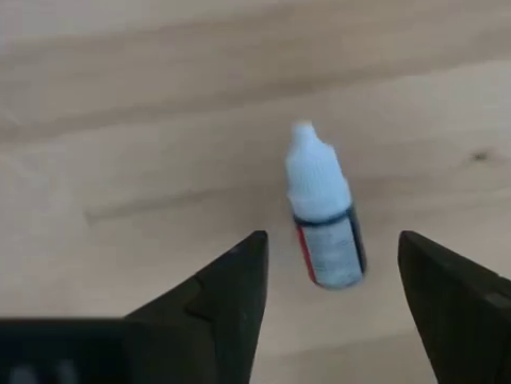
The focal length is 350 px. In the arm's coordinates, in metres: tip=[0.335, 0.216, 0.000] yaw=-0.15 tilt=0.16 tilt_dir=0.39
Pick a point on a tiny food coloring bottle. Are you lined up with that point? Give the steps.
Tiny food coloring bottle: at (324, 214)
Spot straight below the gripper: (325, 250)
Gap right in the picture ≈ -0.002 m
Gap up in the picture ≈ 0.015 m
Picture right, in the arm's axes = (cos(yaw), sin(yaw)) = (cos(-0.15), sin(-0.15)) = (0.989, -0.149)
Picture up, in the arm's axes = (-sin(yaw), cos(yaw)) = (0.149, 0.989)
Move = gap right * picture right + gap up * picture up = -0.002 * (0.989, -0.149) + 0.015 * (0.149, 0.989) = (0.000, 0.015) m
New position = tip + move = (0.335, 0.216) + (0.000, 0.015) = (0.335, 0.231) m
Length of the move = sqrt(0.000^2 + 0.015^2) = 0.015 m
Lined up (within 0.02 m)? 0.015 < 0.02, so yes
